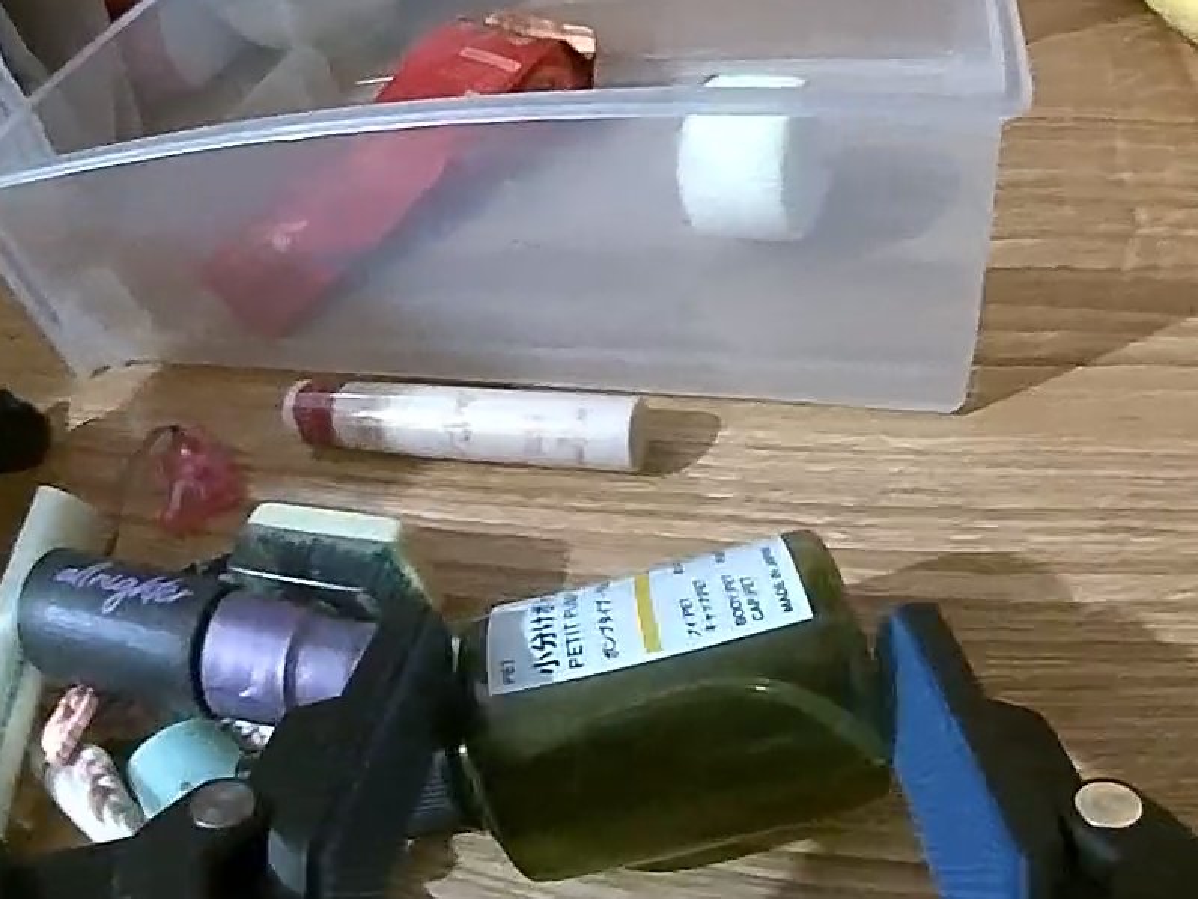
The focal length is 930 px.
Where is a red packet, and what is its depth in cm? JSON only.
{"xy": [370, 178], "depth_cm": 16.5}
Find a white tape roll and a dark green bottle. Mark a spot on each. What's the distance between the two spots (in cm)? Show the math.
White tape roll: at (741, 169), depth ≈ 14.5 cm
Dark green bottle: at (673, 719), depth ≈ 10.4 cm
Difference in the image plane ≈ 7.5 cm
Depth difference = 14.5 - 10.4 = 4.1 cm
Straight-line distance = √(difference in the image plane² + depth difference²) = √(7.5² + 4.1²) = 8.5 cm
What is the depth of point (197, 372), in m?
0.238
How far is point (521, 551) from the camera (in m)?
0.177
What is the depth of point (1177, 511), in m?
0.154
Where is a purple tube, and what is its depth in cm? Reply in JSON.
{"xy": [175, 622], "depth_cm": 14.0}
